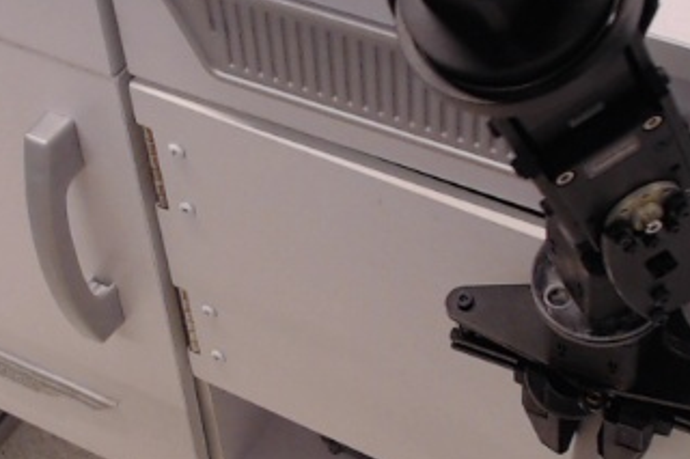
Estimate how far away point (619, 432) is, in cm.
42.0
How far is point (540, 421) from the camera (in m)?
0.44
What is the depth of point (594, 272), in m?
0.34
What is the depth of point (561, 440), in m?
0.46
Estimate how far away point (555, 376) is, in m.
0.43
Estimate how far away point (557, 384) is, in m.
0.43
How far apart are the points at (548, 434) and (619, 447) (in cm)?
2.9
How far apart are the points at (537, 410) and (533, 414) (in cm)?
0.5
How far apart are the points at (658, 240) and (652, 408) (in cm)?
11.2
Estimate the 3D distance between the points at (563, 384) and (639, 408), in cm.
2.6
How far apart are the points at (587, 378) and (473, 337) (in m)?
0.05
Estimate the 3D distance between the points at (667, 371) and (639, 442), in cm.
3.0
